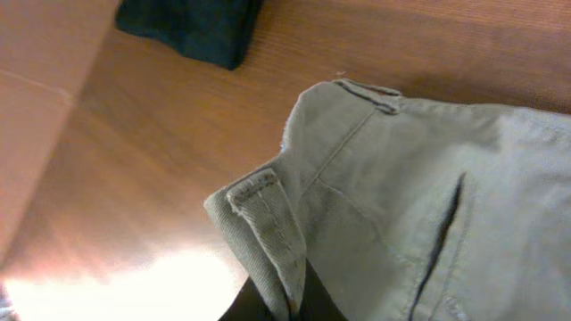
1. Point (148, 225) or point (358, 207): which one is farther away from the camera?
point (148, 225)
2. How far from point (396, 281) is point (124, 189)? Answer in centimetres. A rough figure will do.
roughly 40 cm
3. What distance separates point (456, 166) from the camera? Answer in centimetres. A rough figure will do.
roughly 23 cm
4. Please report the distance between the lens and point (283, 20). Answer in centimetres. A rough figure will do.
roughly 38 cm
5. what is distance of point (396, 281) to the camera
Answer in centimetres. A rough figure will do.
roughly 24 cm
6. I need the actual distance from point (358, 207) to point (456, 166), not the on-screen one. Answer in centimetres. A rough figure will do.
roughly 9 cm
